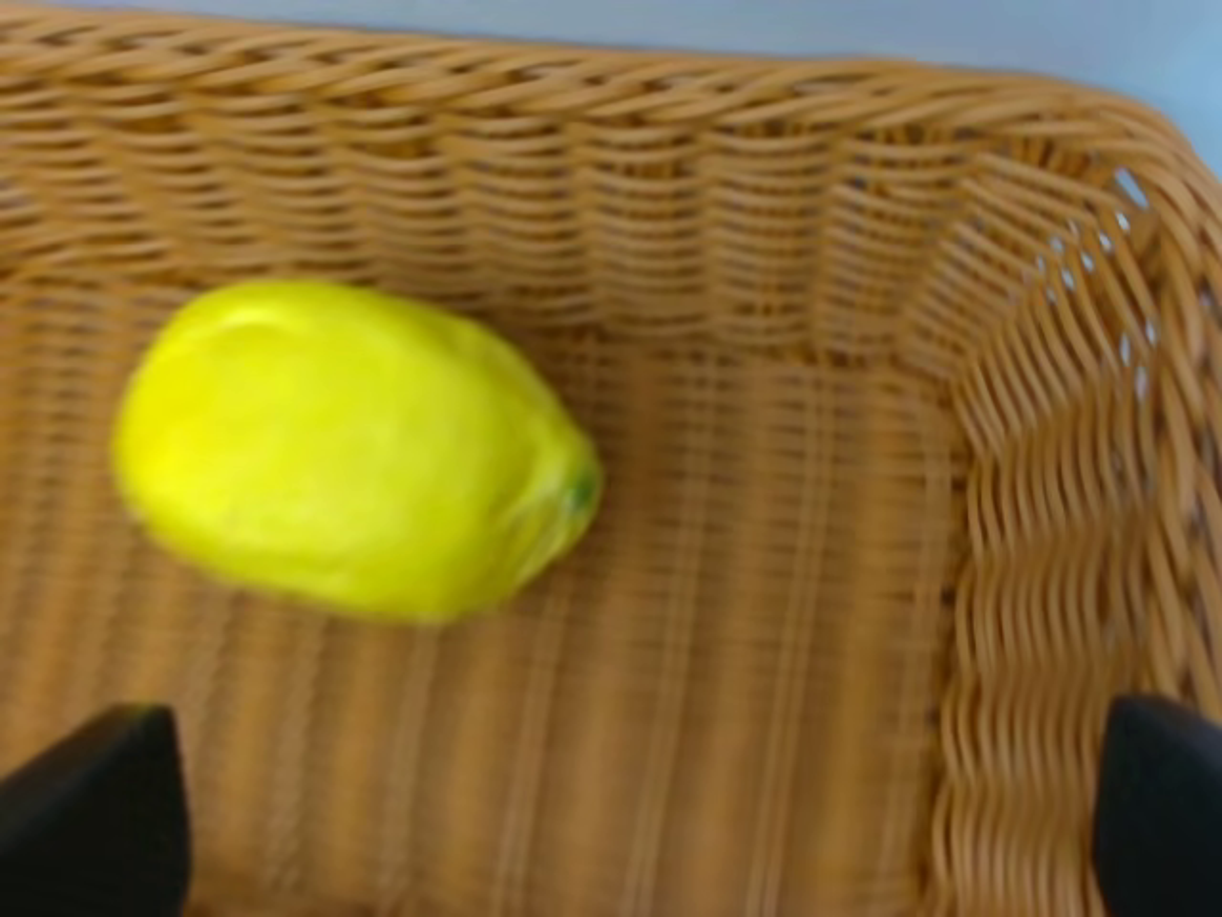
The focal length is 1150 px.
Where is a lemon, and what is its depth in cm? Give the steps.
Pixel: (354, 449)
Edges: (125, 388), (593, 516)
Size in the image = √((593 − 125)² + (516 − 388)²) = 485 px
Physical size ≈ 8.4 cm
Distance from the camera = focal length × physical size ÷ size in the image = 1150 × 8.4 ÷ 485 = 19.9 cm
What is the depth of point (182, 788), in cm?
11.5
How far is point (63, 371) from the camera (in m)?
0.260
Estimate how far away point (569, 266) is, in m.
0.233
